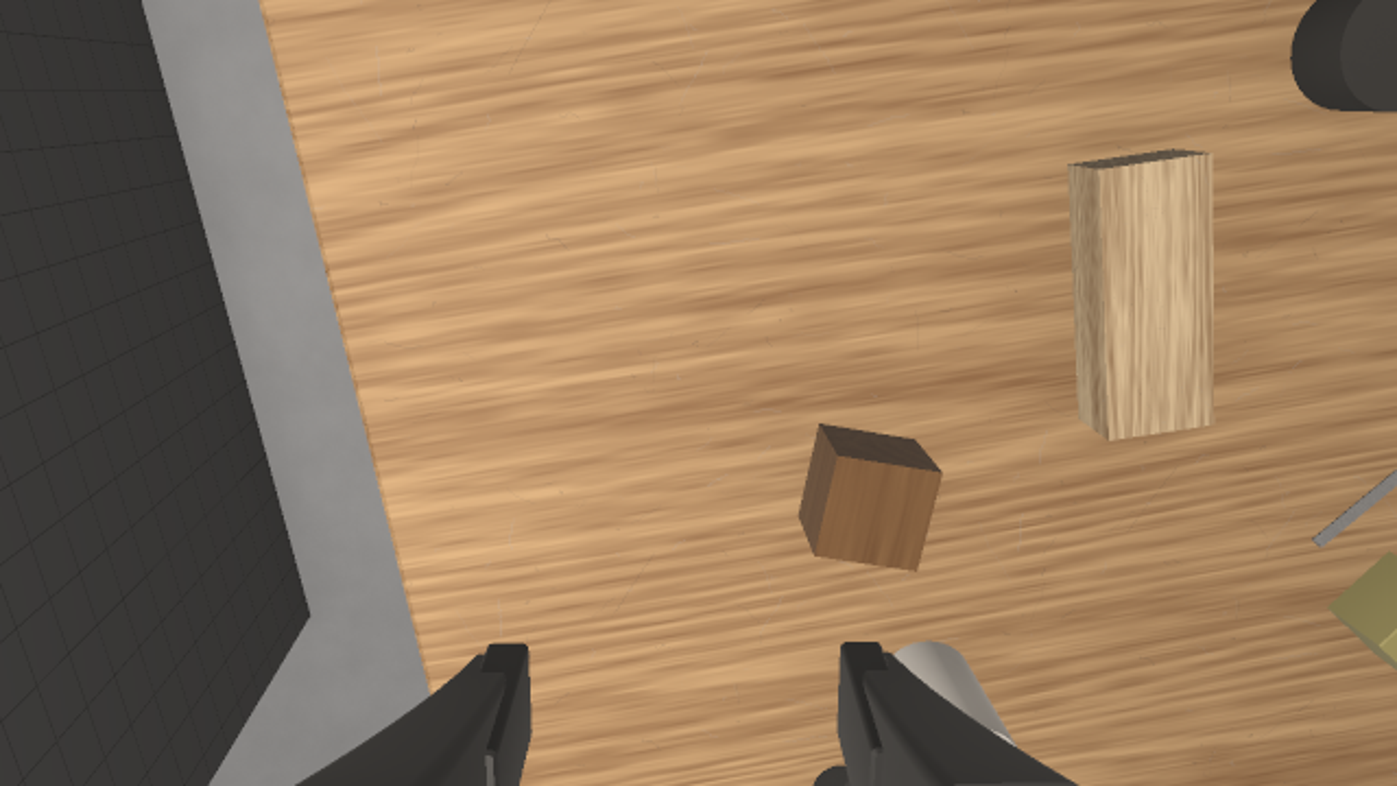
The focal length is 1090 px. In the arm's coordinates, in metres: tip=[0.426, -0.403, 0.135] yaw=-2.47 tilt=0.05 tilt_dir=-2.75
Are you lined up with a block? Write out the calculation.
Block: at (1142, 291)
Where the gripper would land: (650, 335)
Error right in the image ~ 0.164 m
Error up in the image ~ 0.018 m
Image right, in the arm's axes = (cos(yaw), sin(yaw)) = (cos(-2.47), sin(-2.47)) = (-0.783, -0.622)
Image up, in the arm's axes = (-sin(yaw), cos(yaw)) = (0.622, -0.783)
Move = error right * image right + error up * image up = 0.164 * (-0.783, -0.622) + 0.018 * (0.622, -0.783) = (-0.117, -0.116) m
New position = tip + move = (0.426, -0.403) + (-0.117, -0.116) = (0.309, -0.519) m
Length of the move = sqrt((-0.117)**2 + (-0.116)**2) = 0.165 m
Lined up (within 0.02 m)? 0.165 >= 0.02, so no
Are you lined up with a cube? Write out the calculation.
Cube: at (869, 498)
Where the gripper would land: (650, 335)
Error right in the image ~ 0.072 m
Error up in the image ~ -0.049 m
Image right, in the arm's axes = (cos(yaw), sin(yaw)) = (cos(-2.47), sin(-2.47)) = (-0.783, -0.622)
Image up, in the arm's axes = (-sin(yaw), cos(yaw)) = (0.622, -0.783)
Move = error right * image right + error up * image up = 0.072 * (-0.783, -0.622) + (-0.049) * (0.622, -0.783) = (-0.087, -0.006) m
New position = tip + move = (0.426, -0.403) + (-0.087, -0.006) = (0.339, -0.409) m
Length of the move = sqrt((-0.087)**2 + (-0.006)**2) = 0.087 m
Lined up (within 0.02 m)? 0.087 >= 0.02, so no
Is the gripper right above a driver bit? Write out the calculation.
Driver bit: at (1356, 509)
Where the gripper would land: (650, 335)
Error right in the image ~ 0.267 m
Error up in the image ~ -0.072 m
Image right, in the arm's axes = (cos(yaw), sin(yaw)) = (cos(-2.47), sin(-2.47)) = (-0.783, -0.622)
Image up, in the arm's axes = (-sin(yaw), cos(yaw)) = (0.622, -0.783)
Move = error right * image right + error up * image up = 0.267 * (-0.783, -0.622) + (-0.072) * (0.622, -0.783) = (-0.254, -0.110) m
New position = tip + move = (0.426, -0.403) + (-0.254, -0.110) = (0.172, -0.513) m
Length of the move = sqrt((-0.254)**2 + (-0.110)**2) = 0.277 m
Lined up (within 0.02 m)? 0.277 >= 0.02, so no
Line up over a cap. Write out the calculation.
Cap: at (1347, 55)
Where the gripper would land: (650, 335)
Error right in the image ~ 0.221 m
Error up in the image ~ 0.093 m
Image right, in the arm's axes = (cos(yaw), sin(yaw)) = (cos(-2.47), sin(-2.47)) = (-0.783, -0.622)
Image up, in the arm's axes = (-sin(yaw), cos(yaw)) = (0.622, -0.783)
Move = error right * image right + error up * image up = 0.221 * (-0.783, -0.622) + 0.093 * (0.622, -0.783) = (-0.115, -0.210) m
New position = tip + move = (0.426, -0.403) + (-0.115, -0.210) = (0.311, -0.613) m
Length of the move = sqrt((-0.115)**2 + (-0.210)**2) = 0.239 m
Lined up before the move (within 0.02 m)? 0.239 >= 0.02, so no
